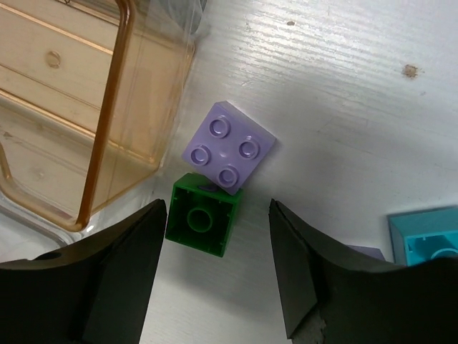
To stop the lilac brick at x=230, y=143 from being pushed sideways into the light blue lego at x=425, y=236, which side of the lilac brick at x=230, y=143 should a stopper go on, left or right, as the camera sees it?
right

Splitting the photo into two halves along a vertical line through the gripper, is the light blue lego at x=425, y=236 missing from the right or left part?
left

